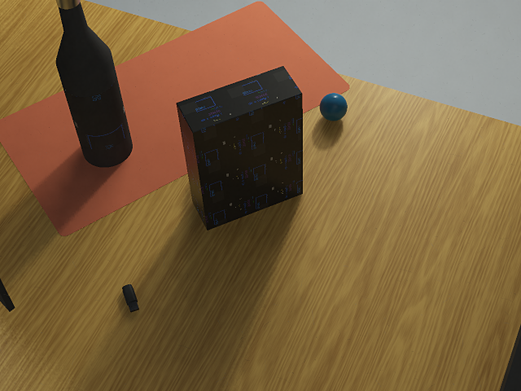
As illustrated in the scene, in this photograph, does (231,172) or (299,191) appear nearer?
(231,172)

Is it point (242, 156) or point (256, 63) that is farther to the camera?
point (256, 63)

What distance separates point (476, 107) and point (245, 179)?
156.4cm

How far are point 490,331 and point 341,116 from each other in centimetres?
40.1

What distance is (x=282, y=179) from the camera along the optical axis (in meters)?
1.229

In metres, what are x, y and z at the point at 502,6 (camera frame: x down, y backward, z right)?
(-0.614, -2.861, 0.786)

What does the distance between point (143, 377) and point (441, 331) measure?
38.3 cm

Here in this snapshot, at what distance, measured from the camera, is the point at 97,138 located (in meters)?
1.268

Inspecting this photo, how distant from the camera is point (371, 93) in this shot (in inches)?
54.89

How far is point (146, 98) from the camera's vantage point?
4.611ft

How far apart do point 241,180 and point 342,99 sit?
24.3 centimetres

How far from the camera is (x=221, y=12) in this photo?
2.896m

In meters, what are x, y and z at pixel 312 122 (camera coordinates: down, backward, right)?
(-0.112, -1.361, 0.080)

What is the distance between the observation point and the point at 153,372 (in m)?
1.110

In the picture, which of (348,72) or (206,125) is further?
(348,72)

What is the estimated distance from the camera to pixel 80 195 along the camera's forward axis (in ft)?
4.232

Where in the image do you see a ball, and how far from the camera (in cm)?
(333, 107), 132.8 cm

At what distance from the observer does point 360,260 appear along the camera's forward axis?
1201mm
